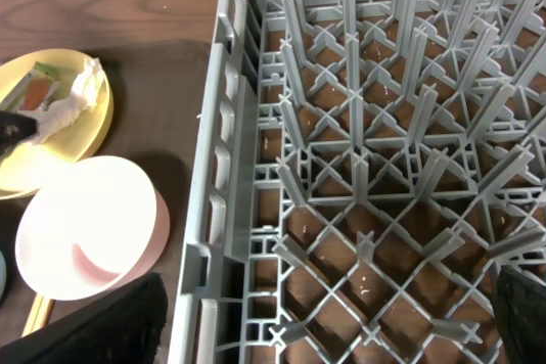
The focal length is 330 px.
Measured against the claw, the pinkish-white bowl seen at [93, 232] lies left.
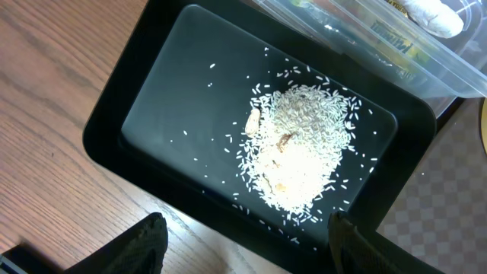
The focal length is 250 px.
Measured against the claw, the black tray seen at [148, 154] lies left.
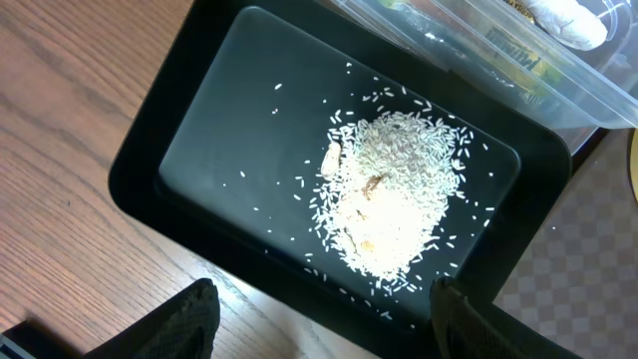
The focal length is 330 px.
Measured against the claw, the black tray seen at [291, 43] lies left.
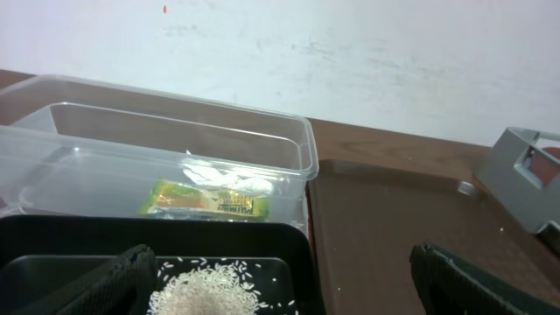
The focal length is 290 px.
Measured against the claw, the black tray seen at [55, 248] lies left.
